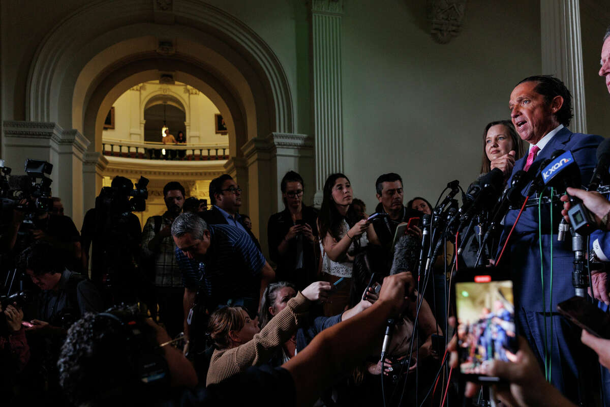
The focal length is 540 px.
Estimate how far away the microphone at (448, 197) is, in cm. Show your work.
Edges: (457, 180), (436, 214)
Actual span parallel to the image plane ≈ 15.8 cm
Span in the image = √((457 − 436)² + (214 − 180)²) = 40 px
Distance = focal length × actual span / span in the image = 540 × 15.8 / 40 = 213.3 cm
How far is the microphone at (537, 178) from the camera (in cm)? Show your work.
Edges: (554, 151), (530, 196)
Actual span parallel to the image plane ≈ 17.2 cm
Span in the image = √((554 − 530)² + (196 − 151)²) = 51 px
Distance = focal length × actual span / span in the image = 540 × 17.2 / 51 = 182.1 cm
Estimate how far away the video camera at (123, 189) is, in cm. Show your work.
Edges: (96, 198), (148, 198)
Actual span parallel to the image plane ≈ 38.2 cm
Span in the image = 148 − 96 = 52 px
Distance = focal length × actual span / span in the image = 540 × 38.2 / 52 = 396.7 cm
